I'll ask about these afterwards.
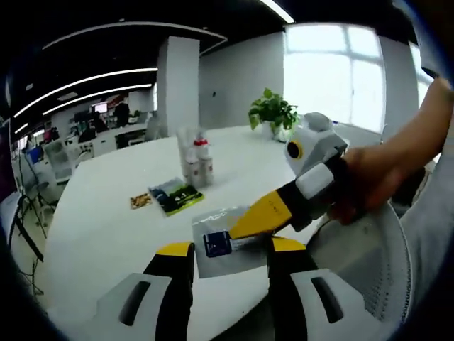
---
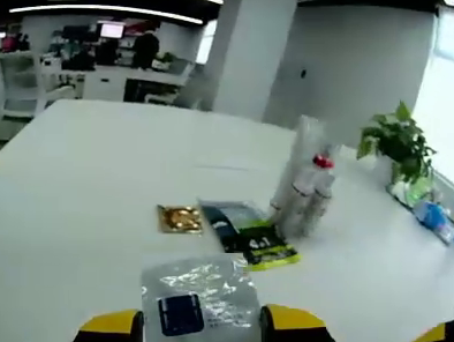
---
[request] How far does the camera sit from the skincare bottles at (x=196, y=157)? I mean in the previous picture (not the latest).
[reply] About 0.413 metres.
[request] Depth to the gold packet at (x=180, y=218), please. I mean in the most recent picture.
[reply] About 0.349 metres.
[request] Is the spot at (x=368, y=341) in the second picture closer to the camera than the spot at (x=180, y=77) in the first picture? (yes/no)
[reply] Yes.
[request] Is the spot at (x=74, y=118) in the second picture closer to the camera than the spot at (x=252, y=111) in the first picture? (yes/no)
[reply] Yes.
